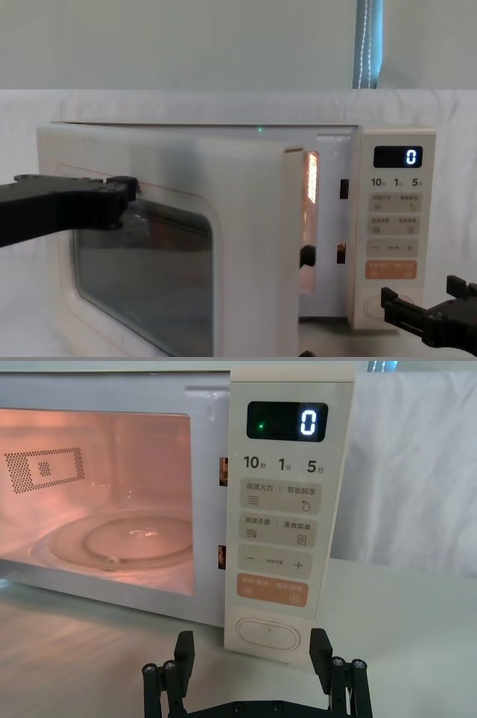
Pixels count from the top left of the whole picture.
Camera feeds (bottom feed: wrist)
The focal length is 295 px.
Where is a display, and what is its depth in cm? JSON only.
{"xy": [287, 422], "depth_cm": 19.5}
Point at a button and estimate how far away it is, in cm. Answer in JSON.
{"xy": [267, 634], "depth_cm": 26.2}
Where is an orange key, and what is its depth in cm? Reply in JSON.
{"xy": [272, 591], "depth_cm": 24.4}
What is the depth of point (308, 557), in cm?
22.5
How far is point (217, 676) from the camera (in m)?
0.27
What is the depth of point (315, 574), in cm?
22.9
